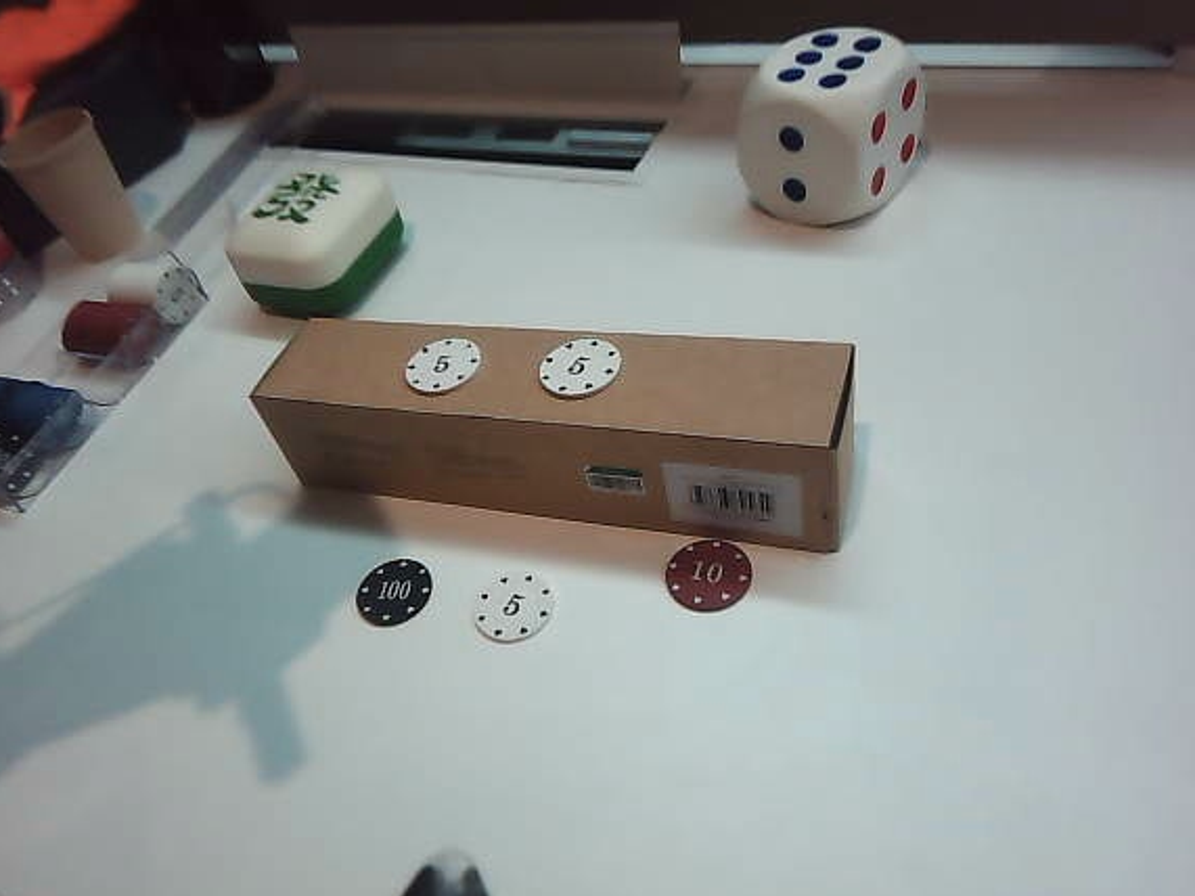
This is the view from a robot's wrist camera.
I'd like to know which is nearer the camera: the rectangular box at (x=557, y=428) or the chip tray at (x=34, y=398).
rectangular box
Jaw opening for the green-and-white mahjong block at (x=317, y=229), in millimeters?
118
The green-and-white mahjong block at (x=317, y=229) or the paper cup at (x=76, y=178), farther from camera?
paper cup
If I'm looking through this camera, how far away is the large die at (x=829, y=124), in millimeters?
521
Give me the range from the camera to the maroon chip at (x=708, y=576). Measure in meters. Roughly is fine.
0.43
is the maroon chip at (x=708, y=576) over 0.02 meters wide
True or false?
true
